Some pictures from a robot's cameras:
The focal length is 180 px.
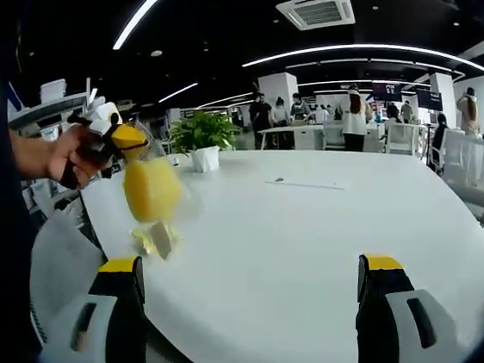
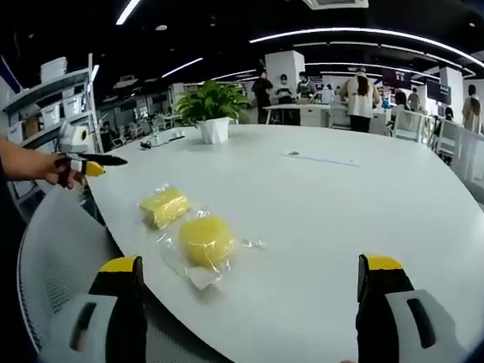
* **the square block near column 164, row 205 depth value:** 0.337 meters
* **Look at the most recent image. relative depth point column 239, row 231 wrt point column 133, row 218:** -0.065 meters
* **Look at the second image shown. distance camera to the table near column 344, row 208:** 0.317 meters
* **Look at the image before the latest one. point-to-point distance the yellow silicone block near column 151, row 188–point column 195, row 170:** 0.880 meters
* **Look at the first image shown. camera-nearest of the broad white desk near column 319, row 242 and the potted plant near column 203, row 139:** the broad white desk
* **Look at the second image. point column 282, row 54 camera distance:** 4.617 meters
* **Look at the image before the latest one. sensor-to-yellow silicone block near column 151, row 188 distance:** 0.177 meters
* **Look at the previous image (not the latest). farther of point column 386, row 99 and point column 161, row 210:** point column 386, row 99
